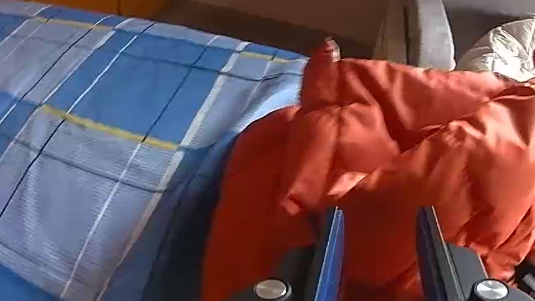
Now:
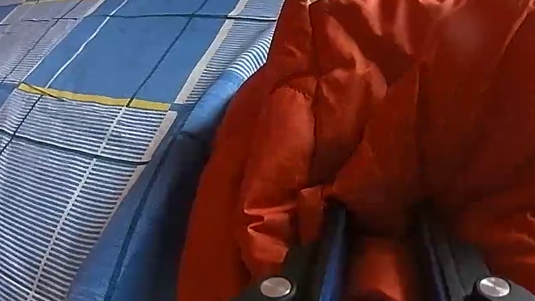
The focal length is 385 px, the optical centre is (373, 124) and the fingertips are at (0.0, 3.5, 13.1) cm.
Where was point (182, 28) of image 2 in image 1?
[183, 77]
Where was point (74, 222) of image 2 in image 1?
[103, 232]
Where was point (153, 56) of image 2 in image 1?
[160, 100]
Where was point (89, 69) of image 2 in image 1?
[107, 103]
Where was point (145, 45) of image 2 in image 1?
[153, 88]
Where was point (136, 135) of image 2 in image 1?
[151, 168]
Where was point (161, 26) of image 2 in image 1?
[166, 72]
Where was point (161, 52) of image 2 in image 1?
[167, 97]
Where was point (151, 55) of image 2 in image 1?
[159, 99]
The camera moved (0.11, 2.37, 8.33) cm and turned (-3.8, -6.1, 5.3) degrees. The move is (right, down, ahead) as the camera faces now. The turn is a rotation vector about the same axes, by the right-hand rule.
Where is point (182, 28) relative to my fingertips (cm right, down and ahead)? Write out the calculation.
In image 1: (183, 77)
Lens distortion: large, but it has little effect on this depth
With the camera's turn undone = (183, 77) rotated by (3.8, 6.1, -5.3) degrees = (226, 69)
Shift in x = 226 − 182 = 44 px
Pixels from centre = 226 − 373 = -147 px
Depth = (focal length × move right − pixels from centre × move ahead) ÷ shift = (385 × 0.11 − (-147) × 8.33) ÷ 44 = (42.35 − (-1224.51)) ÷ 44 = 1266.86 ÷ 44 = 28.8 cm
Right of the camera ≈ -16.1 cm
Down from the camera ≈ -8.1 cm
From the fingertips = (right, down, depth) − fingertips = (-16.1, -8.1, 28.8) − (0.0, 3.5, 13.1) = (-16.1, -11.6, 15.7) cm
Would closing now pinch that exact spot? no
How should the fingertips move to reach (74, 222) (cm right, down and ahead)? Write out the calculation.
In image 1: (103, 232)
Lens distortion: too large to triangulate
Estimated depth ≈ 15.3 cm
Right of the camera ≈ -15.9 cm
Down from the camera ≈ 5.2 cm
From the fingertips = (right, down, depth) − fingertips = (-15.9, 5.2, 15.3) − (0.0, 3.5, 13.1) = (-15.9, 1.7, 2.2) cm
Would closing now pinch that exact spot? no
